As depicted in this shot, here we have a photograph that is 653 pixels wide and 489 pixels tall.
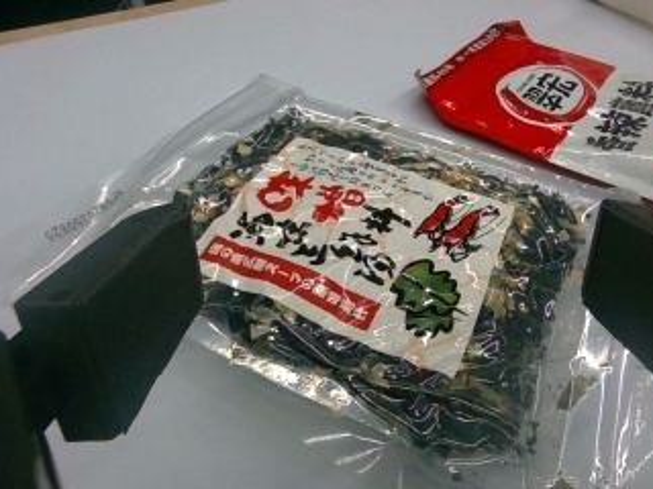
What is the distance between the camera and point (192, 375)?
159 mm

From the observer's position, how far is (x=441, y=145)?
0.240 metres

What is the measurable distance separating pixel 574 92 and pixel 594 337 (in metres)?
0.198

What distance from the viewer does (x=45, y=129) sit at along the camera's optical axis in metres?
0.273

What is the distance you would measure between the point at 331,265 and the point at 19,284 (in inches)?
5.13

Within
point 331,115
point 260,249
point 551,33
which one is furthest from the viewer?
point 551,33

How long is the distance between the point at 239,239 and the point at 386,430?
10.0cm

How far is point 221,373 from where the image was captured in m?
0.160

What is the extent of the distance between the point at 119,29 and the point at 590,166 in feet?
1.184

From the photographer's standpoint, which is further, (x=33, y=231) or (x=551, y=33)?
(x=551, y=33)

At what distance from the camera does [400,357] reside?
0.498ft

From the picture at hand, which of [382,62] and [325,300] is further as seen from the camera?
[382,62]

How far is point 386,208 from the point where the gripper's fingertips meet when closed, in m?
0.097

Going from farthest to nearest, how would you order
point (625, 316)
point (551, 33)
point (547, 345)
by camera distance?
point (551, 33) > point (547, 345) > point (625, 316)

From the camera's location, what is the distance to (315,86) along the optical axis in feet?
0.986

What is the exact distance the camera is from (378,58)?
328mm

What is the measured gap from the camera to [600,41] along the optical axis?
1.147 ft

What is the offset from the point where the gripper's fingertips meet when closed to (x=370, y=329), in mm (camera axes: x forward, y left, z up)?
(54, -2, -35)

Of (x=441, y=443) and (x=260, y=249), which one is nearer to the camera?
(x=441, y=443)

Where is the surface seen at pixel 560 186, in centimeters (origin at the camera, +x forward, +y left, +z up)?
(21.7, -12.0, 3.0)

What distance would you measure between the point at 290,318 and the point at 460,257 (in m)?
0.075

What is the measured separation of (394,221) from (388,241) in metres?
0.013

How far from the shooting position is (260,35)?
1.162 ft

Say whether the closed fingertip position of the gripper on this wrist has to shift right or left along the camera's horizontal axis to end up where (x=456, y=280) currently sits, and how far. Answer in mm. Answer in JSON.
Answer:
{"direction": "right", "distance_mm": 38}

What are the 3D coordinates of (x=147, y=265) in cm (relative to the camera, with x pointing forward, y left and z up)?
(7.8, 3.0, -0.4)

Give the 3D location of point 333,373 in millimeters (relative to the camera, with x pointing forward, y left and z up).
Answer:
(152, -3, -44)

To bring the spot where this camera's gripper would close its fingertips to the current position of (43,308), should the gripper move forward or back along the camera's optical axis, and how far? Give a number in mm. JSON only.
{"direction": "back", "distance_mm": 45}
